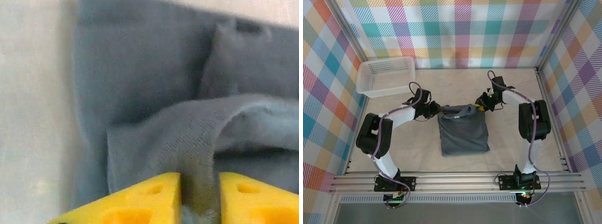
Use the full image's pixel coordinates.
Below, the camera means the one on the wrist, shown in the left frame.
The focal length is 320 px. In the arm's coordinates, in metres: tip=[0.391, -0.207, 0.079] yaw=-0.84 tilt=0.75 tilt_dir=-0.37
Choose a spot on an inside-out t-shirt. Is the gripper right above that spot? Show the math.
Inside-out t-shirt: at (153, 61)
Where the gripper would land: (116, 139)
Error right in the picture ≈ 0.014 m
Error up in the picture ≈ 0.033 m
Picture right, in the arm's axes = (cos(yaw), sin(yaw)) = (cos(-0.84), sin(-0.84)) = (0.667, -0.745)
Picture up, in the arm's axes = (-sin(yaw), cos(yaw)) = (0.745, 0.667)
Move = error right · picture right + error up · picture up = 0.014 · (0.667, -0.745) + 0.033 · (0.745, 0.667) = (0.034, 0.012) m
Goal = tip + move = (0.391, -0.207) + (0.034, 0.012) = (0.425, -0.195) m
Distance to move = √(0.034² + 0.012²) = 0.036 m
Lined up (within 0.02 m)? 0.036 ≥ 0.02, so no
